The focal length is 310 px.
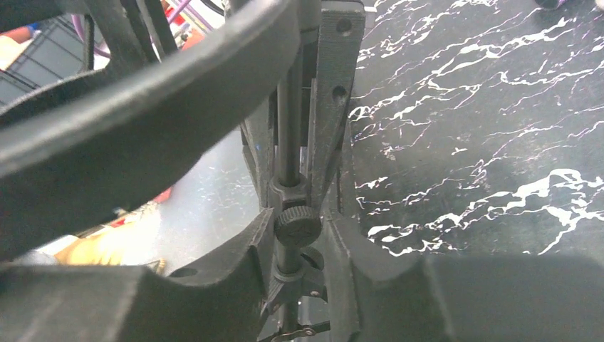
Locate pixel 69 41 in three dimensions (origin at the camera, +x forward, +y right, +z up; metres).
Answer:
(2.188, -1.671, 0.950)

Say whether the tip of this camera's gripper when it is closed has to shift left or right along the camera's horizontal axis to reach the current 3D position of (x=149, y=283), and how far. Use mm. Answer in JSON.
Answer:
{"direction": "left", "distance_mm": 18}

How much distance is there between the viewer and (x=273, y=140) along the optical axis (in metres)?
0.163

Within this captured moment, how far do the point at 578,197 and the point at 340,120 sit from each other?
0.785 feet

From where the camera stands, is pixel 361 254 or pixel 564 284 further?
pixel 361 254

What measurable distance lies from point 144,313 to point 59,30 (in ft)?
9.529

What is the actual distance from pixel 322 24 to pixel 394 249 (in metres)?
0.259

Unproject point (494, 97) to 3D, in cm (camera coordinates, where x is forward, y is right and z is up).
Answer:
(35.3, 22.1, 8.9)

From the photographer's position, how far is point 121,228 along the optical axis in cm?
82.6

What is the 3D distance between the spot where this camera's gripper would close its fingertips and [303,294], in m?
0.077

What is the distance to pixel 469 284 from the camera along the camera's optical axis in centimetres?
3.4

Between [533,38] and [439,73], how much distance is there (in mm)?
106

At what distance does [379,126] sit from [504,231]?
21.3cm

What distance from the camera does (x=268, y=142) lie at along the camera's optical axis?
0.162 m

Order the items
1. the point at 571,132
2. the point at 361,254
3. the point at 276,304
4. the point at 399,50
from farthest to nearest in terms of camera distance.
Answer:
the point at 399,50, the point at 571,132, the point at 276,304, the point at 361,254

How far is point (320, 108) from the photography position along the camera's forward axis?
0.534ft

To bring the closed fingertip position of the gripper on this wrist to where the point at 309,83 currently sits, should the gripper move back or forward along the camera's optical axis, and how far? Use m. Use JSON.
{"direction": "forward", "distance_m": 0.026}

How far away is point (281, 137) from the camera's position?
14.0cm

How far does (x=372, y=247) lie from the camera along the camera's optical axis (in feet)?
0.306

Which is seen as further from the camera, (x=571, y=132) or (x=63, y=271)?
(x=571, y=132)

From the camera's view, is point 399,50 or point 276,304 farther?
point 399,50

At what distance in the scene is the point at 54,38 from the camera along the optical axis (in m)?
2.116

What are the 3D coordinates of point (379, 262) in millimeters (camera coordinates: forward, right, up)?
(79, 20, -23)

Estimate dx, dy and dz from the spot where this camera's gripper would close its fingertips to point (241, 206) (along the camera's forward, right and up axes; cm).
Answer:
(39.4, -10.5, -3.7)

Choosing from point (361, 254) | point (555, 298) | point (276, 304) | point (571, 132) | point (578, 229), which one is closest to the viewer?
point (555, 298)

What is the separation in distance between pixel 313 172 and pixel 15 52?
2626 mm

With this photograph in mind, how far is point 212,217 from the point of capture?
1.912ft
